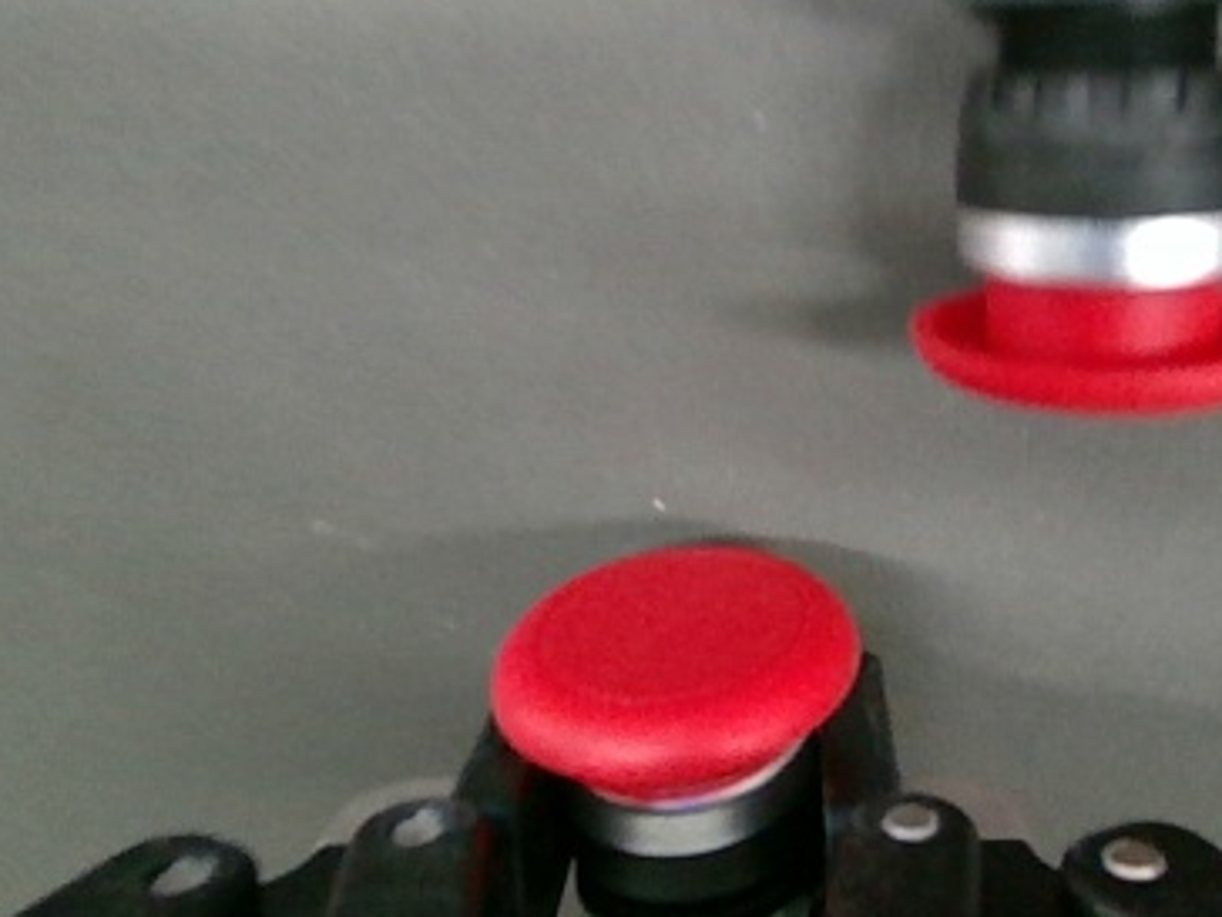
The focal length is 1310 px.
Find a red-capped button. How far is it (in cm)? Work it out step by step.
Pixel: (663, 680)
Endpoints: (500, 730), (848, 615)
Size in the image = √((848 − 500)² + (730 − 615)²) = 367 px
Physical size ≈ 3.9 cm
Depth = focal length × physical size ÷ size in the image = 1310 × 3.9 ÷ 367 = 13.9 cm
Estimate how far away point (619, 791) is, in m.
0.124
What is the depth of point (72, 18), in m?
0.151
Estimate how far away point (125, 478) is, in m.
0.168
